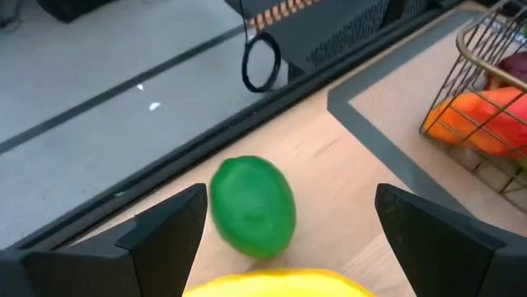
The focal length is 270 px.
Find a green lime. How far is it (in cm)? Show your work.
Pixel: (254, 206)
Endpoints: (252, 155), (252, 257)
Span in pixels = 257 - 155 = 102 px
Actual span ≈ 7.8 cm
Depth = focal length × actual span / span in pixels = 270 × 7.8 / 102 = 20.6 cm
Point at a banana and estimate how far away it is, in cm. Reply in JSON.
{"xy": [280, 285], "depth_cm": 18.9}
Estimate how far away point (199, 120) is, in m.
1.343
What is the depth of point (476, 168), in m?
0.263
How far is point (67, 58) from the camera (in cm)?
159.6
